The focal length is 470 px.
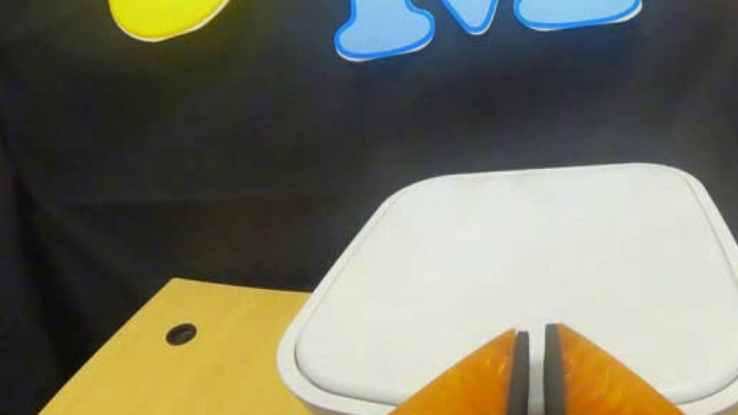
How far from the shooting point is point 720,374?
4.31 inches

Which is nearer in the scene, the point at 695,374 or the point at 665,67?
the point at 695,374

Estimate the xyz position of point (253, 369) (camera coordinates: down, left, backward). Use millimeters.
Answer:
(222, 158, -520)

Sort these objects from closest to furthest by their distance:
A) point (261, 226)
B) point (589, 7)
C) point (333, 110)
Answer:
point (589, 7) → point (333, 110) → point (261, 226)

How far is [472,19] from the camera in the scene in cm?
41.1

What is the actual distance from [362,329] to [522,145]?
353 mm

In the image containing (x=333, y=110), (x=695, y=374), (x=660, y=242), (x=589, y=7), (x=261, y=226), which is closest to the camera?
(x=695, y=374)

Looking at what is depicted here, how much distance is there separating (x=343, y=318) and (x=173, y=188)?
0.522 m

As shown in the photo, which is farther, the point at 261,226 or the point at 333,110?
the point at 261,226

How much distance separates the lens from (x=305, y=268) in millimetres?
634

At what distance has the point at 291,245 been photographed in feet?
2.037

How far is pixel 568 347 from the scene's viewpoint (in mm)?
130

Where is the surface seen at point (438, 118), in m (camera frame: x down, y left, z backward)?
(-0.108, -0.073, -0.476)

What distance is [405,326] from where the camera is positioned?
183 mm

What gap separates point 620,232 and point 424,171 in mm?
326

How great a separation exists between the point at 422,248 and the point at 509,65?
0.292 meters

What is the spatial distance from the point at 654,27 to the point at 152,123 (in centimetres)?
64.8

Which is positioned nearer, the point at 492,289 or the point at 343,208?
the point at 492,289

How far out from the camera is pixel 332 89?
493 millimetres

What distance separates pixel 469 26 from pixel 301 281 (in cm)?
44.5

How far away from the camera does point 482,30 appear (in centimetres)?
41.4

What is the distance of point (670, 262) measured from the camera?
0.544ft

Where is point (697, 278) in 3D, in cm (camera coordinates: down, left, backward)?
(3.9, -13.1, -15.1)
